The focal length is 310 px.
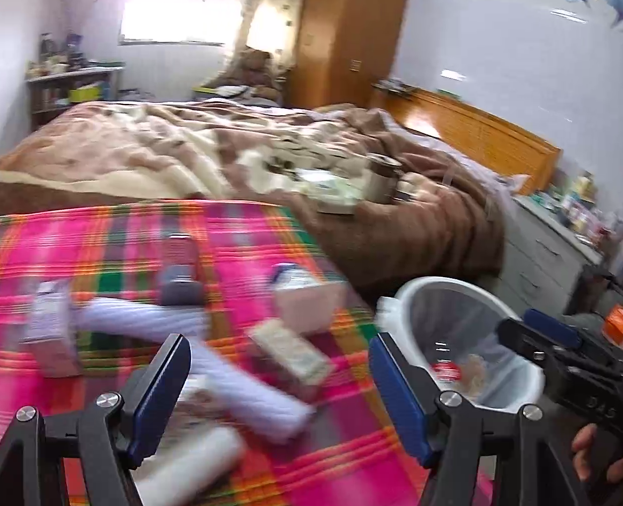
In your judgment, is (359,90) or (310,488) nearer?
(310,488)

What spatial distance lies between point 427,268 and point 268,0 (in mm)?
2483

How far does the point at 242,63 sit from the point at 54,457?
2684 mm

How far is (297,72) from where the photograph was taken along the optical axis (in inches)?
87.91

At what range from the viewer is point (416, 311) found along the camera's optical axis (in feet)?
1.434

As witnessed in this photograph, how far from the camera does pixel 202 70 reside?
2.150m

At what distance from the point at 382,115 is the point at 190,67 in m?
1.693

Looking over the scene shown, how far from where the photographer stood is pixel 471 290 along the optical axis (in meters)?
0.436

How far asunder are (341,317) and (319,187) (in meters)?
0.424

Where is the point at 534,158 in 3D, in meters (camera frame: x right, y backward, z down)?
(1.043, -1.095, -0.432)

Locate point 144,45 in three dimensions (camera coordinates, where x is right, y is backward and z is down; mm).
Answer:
(-1308, -1800, -1717)

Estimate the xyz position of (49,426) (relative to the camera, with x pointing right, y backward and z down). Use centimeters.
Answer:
(-7.0, -5.0, 4.8)

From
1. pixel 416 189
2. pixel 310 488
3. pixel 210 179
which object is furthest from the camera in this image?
pixel 416 189

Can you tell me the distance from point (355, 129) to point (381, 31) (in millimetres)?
1079

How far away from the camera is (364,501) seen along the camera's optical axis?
16.5 cm

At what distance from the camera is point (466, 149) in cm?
144.4

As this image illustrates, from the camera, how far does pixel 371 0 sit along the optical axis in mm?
1604

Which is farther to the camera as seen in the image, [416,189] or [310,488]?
[416,189]

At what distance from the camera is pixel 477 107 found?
143.0cm

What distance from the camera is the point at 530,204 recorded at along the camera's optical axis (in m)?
0.896

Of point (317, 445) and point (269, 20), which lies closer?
point (317, 445)

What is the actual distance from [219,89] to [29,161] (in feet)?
6.288

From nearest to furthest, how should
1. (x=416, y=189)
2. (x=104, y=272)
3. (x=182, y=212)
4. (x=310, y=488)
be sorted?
(x=310, y=488), (x=104, y=272), (x=182, y=212), (x=416, y=189)
